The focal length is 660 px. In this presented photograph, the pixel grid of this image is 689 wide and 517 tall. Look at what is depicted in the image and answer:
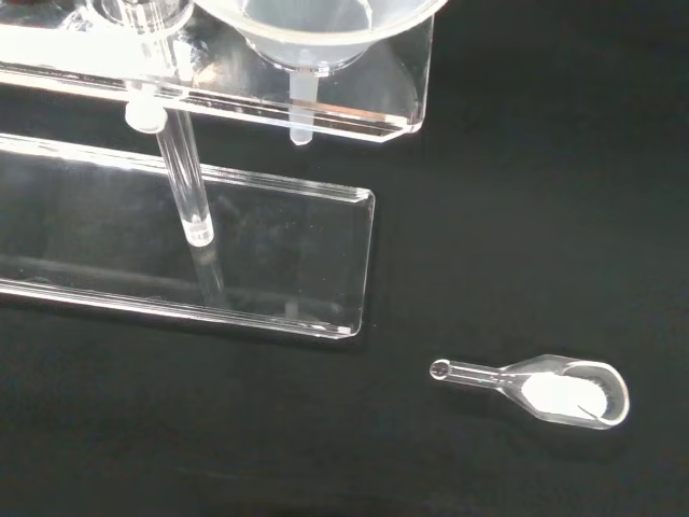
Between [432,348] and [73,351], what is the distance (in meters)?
0.195

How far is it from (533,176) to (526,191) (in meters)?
0.013

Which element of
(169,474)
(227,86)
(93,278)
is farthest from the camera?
(93,278)

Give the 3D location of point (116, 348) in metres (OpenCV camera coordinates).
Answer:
(-0.124, 0.048, 0.357)

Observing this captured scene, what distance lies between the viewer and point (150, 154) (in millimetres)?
408

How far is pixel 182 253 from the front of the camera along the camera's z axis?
38.2cm

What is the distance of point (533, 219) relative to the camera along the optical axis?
16.37 inches

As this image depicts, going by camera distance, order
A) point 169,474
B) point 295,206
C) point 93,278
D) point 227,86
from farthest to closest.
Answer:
1. point 295,206
2. point 93,278
3. point 169,474
4. point 227,86

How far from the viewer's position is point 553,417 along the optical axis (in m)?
0.362

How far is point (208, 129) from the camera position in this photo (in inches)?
16.54

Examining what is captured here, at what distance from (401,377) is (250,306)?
9.4 centimetres

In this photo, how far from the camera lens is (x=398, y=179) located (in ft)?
1.374

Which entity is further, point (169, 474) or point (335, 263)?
point (335, 263)

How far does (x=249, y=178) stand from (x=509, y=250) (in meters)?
0.167

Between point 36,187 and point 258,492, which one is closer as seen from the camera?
point 258,492

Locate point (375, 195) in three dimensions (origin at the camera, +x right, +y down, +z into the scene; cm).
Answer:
(1.7, -4.0, 41.2)

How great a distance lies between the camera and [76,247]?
37.8 centimetres

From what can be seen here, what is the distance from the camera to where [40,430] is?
33.6cm

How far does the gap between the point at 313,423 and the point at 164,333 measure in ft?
0.315

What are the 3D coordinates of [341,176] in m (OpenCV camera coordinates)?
(-0.004, -0.053, 0.416)

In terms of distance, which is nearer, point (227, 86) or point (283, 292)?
point (227, 86)

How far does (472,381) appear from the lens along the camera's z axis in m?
0.366

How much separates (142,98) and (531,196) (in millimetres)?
278
